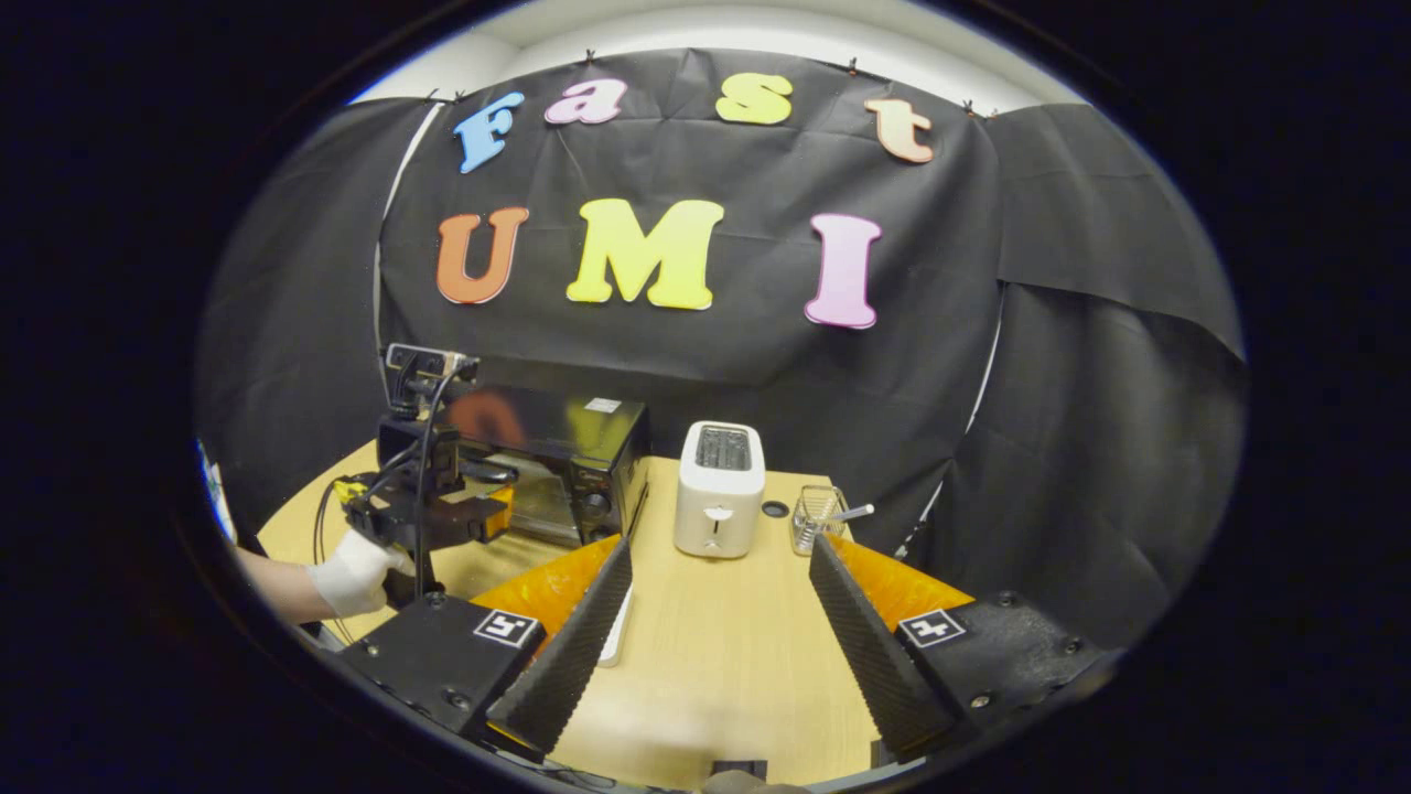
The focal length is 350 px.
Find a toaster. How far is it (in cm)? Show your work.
Pixel: (722, 453)
Opposite edges: (679, 486), (762, 493)
Size in pixels = sqrt((762 - 679)**2 + (493 - 486)**2) = 83 px
Real size ~ 11.5 cm
Distance from the camera = focal length * real size / size in pixels = 350 * 11.5 / 83 = 48.5 cm
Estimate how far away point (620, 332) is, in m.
0.790
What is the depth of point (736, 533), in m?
0.488
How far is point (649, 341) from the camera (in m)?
0.791
